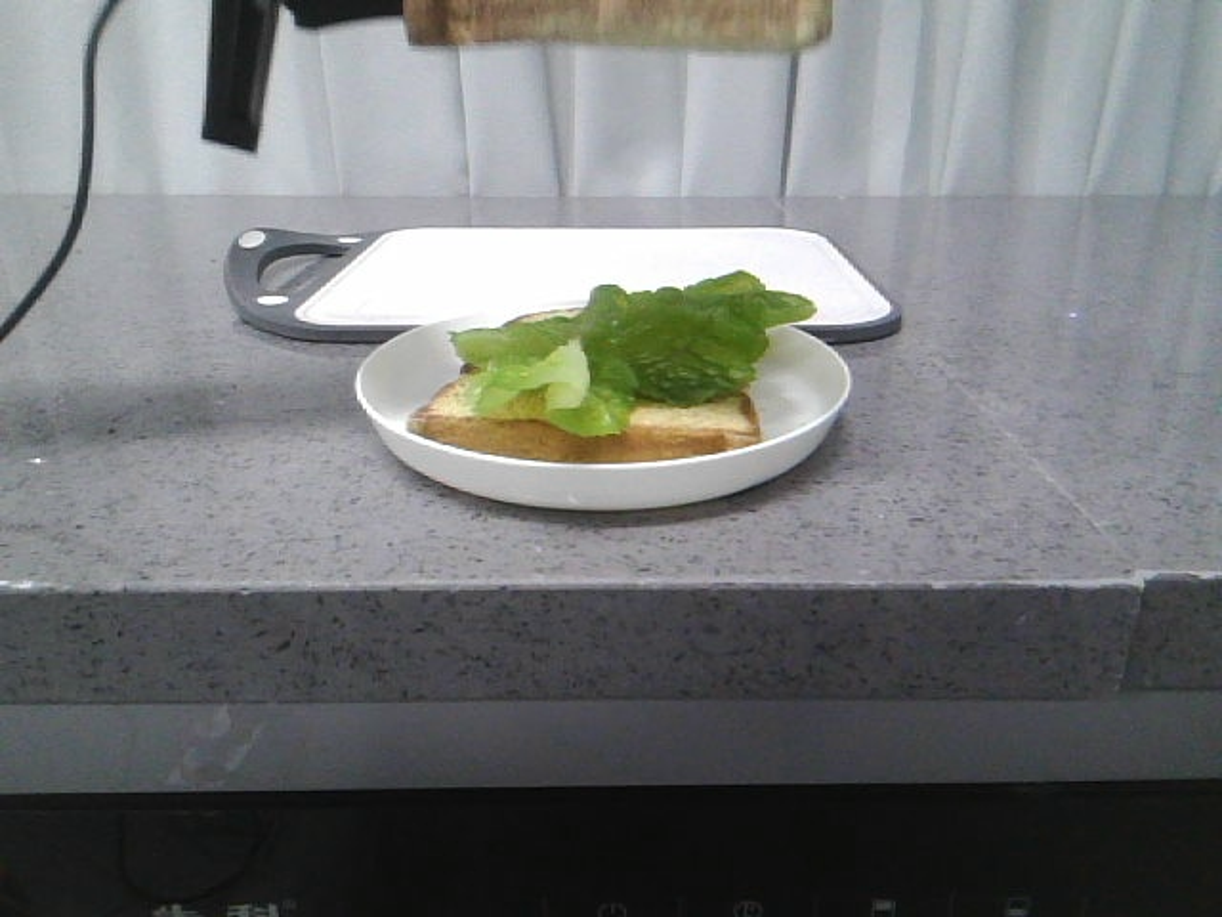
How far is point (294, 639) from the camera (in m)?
0.26
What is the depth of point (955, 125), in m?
0.83
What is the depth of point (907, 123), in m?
0.84
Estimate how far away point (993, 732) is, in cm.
30.5
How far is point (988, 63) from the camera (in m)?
0.79
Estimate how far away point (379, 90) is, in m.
0.81
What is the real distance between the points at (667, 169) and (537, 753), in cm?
65.9
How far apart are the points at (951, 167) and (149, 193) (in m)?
0.72
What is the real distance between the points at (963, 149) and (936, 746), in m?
0.67
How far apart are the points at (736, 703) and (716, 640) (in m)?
0.04
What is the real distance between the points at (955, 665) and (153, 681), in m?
0.23
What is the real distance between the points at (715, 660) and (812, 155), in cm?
66.6
